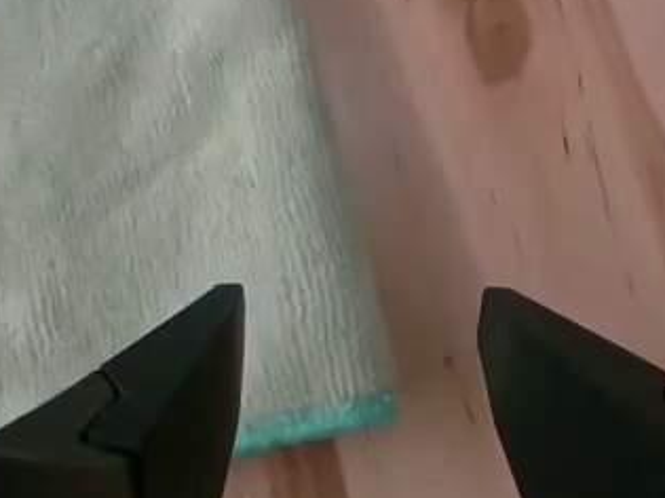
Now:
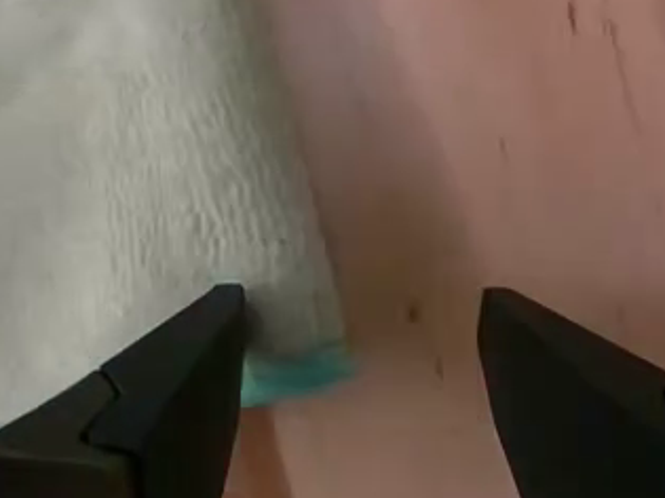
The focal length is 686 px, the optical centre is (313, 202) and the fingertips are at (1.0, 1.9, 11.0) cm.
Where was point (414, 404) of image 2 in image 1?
[450, 441]
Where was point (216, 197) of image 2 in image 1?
[306, 271]
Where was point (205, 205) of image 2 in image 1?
[297, 277]
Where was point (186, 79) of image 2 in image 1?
[287, 185]
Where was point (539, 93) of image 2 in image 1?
[543, 202]
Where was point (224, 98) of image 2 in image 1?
[317, 200]
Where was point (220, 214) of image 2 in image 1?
[309, 284]
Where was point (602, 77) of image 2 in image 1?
[589, 192]
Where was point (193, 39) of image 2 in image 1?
[293, 156]
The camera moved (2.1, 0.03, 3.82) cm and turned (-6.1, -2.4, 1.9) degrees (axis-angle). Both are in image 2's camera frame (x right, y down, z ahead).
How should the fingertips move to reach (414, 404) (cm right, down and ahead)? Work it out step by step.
Same point in image 1: (450, 441)
Lens distortion: small
With the camera's turn undone = (450, 441) rotated by (6.1, 2.4, -1.9) degrees = (482, 359)
Shift in x = 482 - 414 = 68 px
Pixels from centre = 482 - 313 = 169 px
Depth = (focal length * move right - pixels from centre * move ahead) / shift = (686 * 2.1 - 169 * 3.82) / 68 = (1440.6 - 645.58) / 68 = 795.02 / 68 = 11.7 cm
Right of the camera = (x - centre x) * depth / focal length = (414 - 313) * 11.7 / 686 = 1.7 cm
Down from the camera = (y - centre y) * depth / focal length = (404 - 202) * 11.7 / 686 = 3.4 cm
Offset = (right, down, depth) - fingertips = (1.7, 3.4, 11.7) - (1.0, 1.9, 11.0) = (0.7, 1.5, 0.7) cm
Is that point where the fingertips would close? maybe
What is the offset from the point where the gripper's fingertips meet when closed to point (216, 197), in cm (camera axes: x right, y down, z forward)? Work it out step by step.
Same point in image 1: (306, 271)
Lens distortion: small
With the camera's turn undone = (306, 271) rotated by (6.1, 2.4, -1.9) degrees = (336, 197)
Shift in x = 336 - 216 = 120 px
Pixels from centre = 336 - 313 = 23 px
Depth = (focal length * move right - pixels from centre * move ahead) / shift = (686 * 2.1 - 23 * 3.82) / 120 = (1440.6 - 87.86) / 120 = 1352.74 / 120 = 11.3 cm
Right of the camera = (x - centre x) * depth / focal length = (216 - 313) * 11.3 / 686 = -1.6 cm
Down from the camera = (y - centre y) * depth / focal length = (197 - 202) * 11.3 / 686 = -0.1 cm
Offset = (right, down, depth) - fingertips = (-1.6, -0.1, 11.3) - (1.0, 1.9, 11.0) = (-2.6, -2.0, 0.3) cm
Is that point where the fingertips would close? maybe
